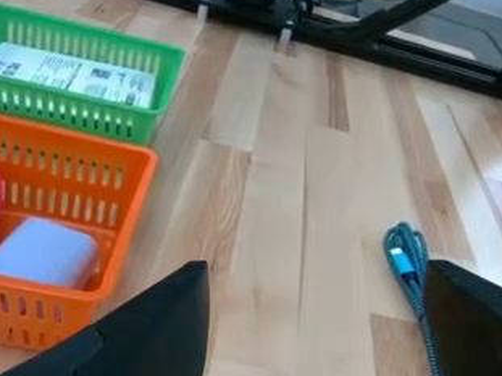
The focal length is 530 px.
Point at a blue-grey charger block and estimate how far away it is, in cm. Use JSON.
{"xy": [47, 254], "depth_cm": 24.6}
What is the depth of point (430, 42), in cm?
79.3
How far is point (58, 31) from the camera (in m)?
0.399
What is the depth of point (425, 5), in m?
0.647
